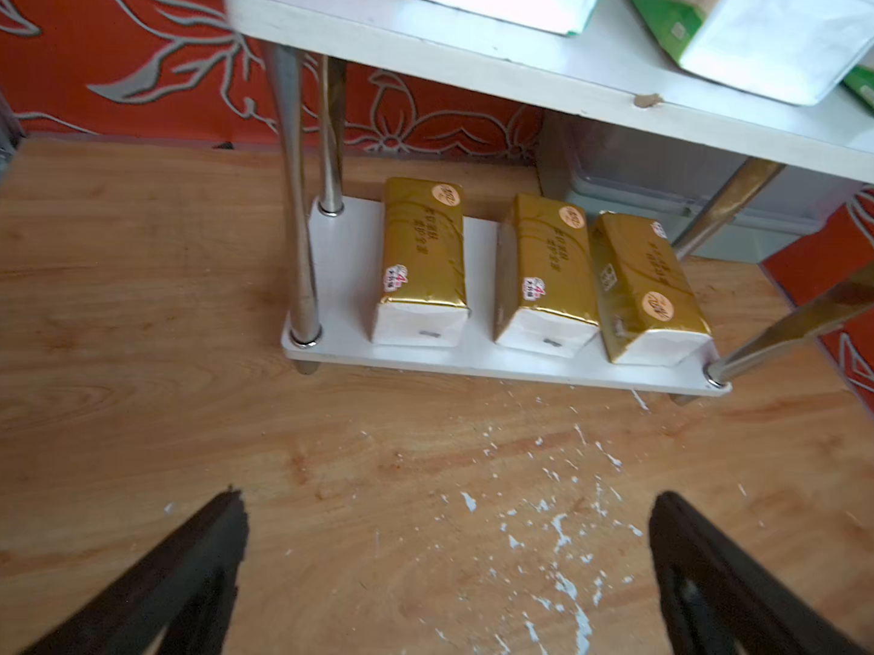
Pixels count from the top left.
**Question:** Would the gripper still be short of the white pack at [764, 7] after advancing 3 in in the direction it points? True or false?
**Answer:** true

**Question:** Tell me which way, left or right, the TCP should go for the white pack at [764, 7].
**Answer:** right

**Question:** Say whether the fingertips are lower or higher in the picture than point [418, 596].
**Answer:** higher

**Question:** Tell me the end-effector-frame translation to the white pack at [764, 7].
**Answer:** right by 5.8 in, up by 4.3 in, forward by 6.1 in

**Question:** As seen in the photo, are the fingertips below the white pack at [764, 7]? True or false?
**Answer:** true

